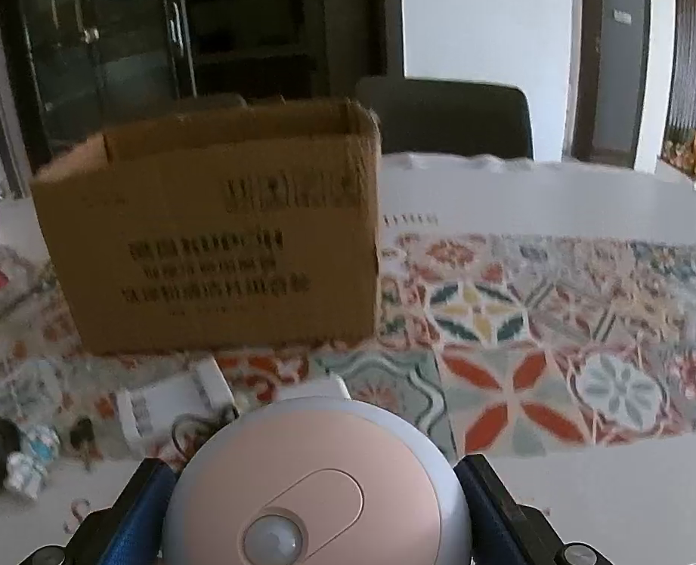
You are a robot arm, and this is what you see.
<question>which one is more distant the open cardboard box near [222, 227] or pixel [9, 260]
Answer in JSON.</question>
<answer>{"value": "pixel [9, 260]"}</answer>
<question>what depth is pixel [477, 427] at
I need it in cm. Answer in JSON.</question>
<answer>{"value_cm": 27.0}</answer>
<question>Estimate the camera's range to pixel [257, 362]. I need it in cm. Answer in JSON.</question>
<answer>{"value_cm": 32.6}</answer>
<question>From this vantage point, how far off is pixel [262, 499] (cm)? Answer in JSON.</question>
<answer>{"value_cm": 8.3}</answer>
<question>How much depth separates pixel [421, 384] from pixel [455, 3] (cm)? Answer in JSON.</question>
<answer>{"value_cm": 99.2}</answer>
